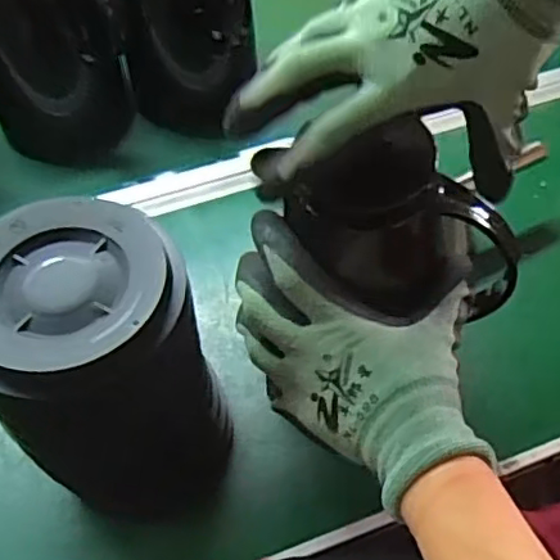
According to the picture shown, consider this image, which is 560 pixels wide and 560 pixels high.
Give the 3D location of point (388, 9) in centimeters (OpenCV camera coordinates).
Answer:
(5.1, -12.4, 34.6)

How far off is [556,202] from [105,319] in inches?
18.59

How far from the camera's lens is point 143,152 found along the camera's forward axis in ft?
2.362

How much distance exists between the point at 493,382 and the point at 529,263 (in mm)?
132

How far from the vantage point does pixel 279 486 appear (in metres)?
0.517

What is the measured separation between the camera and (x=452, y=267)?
0.451 m

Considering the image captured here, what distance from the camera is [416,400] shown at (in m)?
0.378

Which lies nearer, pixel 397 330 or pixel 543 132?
pixel 397 330

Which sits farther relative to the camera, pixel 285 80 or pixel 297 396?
pixel 297 396

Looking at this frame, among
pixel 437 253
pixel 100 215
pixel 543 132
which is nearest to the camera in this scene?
pixel 100 215

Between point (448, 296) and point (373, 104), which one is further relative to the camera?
point (448, 296)

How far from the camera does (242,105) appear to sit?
0.378 meters

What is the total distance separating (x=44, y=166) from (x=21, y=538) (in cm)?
36.6

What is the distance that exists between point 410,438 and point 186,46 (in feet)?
1.743

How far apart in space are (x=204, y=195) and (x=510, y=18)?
0.411 metres

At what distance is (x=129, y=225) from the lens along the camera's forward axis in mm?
404

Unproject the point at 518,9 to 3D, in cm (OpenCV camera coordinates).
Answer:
(10.0, -11.3, 31.2)

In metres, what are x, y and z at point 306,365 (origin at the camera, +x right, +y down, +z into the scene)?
(0.015, 0.049, 0.420)

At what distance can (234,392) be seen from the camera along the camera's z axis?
0.564 meters

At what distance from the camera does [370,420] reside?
0.391 m

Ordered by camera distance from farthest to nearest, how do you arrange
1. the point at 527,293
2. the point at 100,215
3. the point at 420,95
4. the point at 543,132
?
the point at 543,132
the point at 527,293
the point at 100,215
the point at 420,95

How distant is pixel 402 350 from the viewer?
1.306 ft

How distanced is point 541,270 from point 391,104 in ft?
1.155
